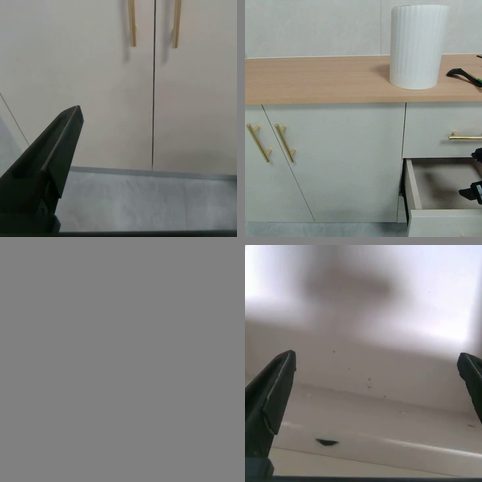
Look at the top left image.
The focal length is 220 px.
Operator: Which has more distance from the camera: the surface at (133,219) or the cupboard doors at (68,79)? Answer in a sentence.
Robot: The surface at (133,219) sits farther back.
Operator: i need the depth for the surface at (168,18)
Tell me briefly.
Robot: Somewhere near 37.7 centimeters.
Operator: In this picture, how far from the camera is the surface at (25,48)? Tell me briefly.
Robot: Close to 47.2 centimeters.
